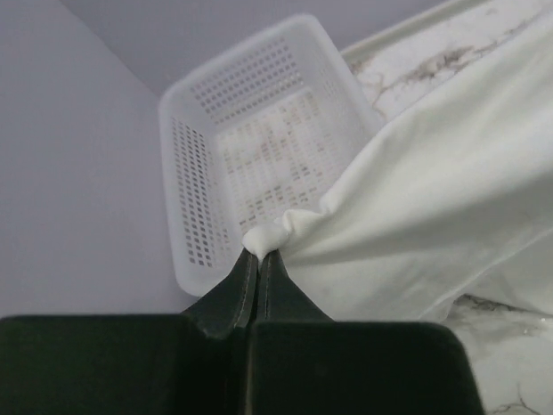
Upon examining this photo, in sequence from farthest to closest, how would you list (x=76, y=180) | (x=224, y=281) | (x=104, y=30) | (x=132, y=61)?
(x=132, y=61) → (x=104, y=30) → (x=76, y=180) → (x=224, y=281)

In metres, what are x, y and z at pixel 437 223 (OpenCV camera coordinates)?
(0.081, 0.008, 0.174)

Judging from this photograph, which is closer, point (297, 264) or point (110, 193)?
point (297, 264)

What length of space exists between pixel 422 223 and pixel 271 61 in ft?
1.433

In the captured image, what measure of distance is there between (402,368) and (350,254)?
0.147 metres

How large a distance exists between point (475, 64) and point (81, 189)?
1.192 ft

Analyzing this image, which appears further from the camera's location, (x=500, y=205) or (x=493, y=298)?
(x=493, y=298)

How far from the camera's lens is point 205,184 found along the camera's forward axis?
51.3 centimetres

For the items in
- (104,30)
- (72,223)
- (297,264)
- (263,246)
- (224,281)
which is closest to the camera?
(224,281)

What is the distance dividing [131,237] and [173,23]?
30.7 centimetres

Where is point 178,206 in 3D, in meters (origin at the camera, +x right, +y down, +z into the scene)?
(-0.123, -0.002, 0.438)

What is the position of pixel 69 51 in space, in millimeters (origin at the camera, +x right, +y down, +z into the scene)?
(-252, -191, 424)

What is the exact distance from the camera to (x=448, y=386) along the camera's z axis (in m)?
0.029

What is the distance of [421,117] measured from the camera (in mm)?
170

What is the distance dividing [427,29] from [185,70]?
38.2 centimetres

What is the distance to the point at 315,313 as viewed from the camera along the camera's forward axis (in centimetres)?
7.9

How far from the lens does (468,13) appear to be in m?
0.511

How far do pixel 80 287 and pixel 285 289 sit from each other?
298 mm

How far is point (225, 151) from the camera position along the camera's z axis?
579mm

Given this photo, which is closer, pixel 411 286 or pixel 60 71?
pixel 411 286

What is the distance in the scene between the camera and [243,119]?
59.1 cm

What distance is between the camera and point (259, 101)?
0.579 m

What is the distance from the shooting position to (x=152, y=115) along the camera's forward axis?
558mm
